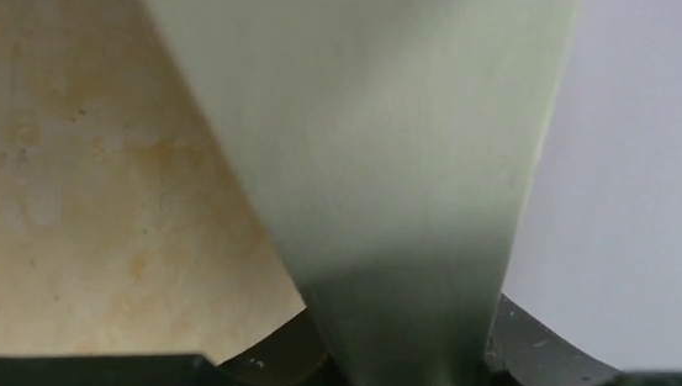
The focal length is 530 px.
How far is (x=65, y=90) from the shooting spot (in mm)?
209

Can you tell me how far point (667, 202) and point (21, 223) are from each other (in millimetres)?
743

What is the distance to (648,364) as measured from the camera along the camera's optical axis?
2.431 ft

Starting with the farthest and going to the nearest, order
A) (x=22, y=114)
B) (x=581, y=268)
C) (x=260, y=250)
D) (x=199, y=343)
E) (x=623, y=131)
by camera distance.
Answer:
1. (x=581, y=268)
2. (x=623, y=131)
3. (x=260, y=250)
4. (x=199, y=343)
5. (x=22, y=114)

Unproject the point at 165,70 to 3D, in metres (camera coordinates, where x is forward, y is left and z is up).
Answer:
(0.257, 0.079, 0.056)

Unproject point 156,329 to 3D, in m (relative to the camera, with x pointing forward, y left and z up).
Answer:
(0.266, 0.086, -0.065)

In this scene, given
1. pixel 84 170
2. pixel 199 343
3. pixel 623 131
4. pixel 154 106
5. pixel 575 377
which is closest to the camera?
pixel 575 377

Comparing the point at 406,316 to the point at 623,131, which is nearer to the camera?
the point at 406,316

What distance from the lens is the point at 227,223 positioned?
31.6cm

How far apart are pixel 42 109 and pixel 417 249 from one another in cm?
18.2

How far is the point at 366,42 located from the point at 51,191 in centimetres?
19.4

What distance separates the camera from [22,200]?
0.198 metres

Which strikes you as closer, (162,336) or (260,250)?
(162,336)

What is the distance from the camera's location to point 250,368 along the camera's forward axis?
0.074 m

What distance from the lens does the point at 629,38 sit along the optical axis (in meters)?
0.657

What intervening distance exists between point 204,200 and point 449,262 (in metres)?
0.243

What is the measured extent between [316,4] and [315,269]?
0.105 feet

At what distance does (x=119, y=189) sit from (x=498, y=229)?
208 millimetres

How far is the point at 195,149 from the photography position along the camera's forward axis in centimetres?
28.3

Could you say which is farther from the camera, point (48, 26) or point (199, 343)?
point (199, 343)

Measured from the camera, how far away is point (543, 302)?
2.551 ft

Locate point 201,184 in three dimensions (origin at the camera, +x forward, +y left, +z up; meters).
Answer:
(0.290, 0.071, 0.005)

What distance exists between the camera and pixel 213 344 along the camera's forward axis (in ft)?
1.026
